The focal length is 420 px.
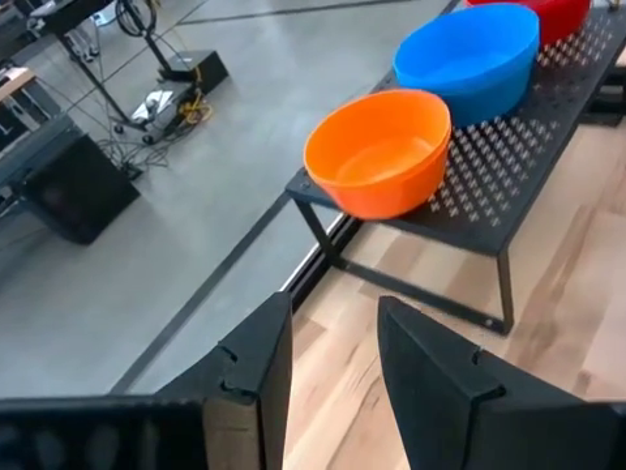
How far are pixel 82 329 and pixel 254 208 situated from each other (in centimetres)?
99.6

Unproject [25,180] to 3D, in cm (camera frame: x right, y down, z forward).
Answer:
(-146.4, -27.6, 208.7)

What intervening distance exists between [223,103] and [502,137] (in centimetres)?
289.4

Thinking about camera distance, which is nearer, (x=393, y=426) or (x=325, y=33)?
(x=393, y=426)

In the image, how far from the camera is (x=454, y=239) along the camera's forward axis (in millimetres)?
313

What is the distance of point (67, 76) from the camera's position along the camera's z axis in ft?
10.803

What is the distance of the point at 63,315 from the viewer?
81.67 inches

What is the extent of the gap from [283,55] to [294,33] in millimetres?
341

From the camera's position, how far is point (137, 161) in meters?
2.881

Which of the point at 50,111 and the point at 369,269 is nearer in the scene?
the point at 369,269

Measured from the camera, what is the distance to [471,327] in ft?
1.322

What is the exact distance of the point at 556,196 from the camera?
0.463 metres

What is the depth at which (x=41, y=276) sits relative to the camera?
238.1 cm

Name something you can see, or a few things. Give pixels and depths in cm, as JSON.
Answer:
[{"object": "orange bowl", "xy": [381, 150], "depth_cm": 39.0}]

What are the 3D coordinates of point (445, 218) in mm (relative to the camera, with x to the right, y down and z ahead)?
(101, -12, 325)

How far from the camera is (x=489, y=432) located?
56 mm

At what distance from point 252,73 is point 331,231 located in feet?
9.662

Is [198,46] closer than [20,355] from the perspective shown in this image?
No
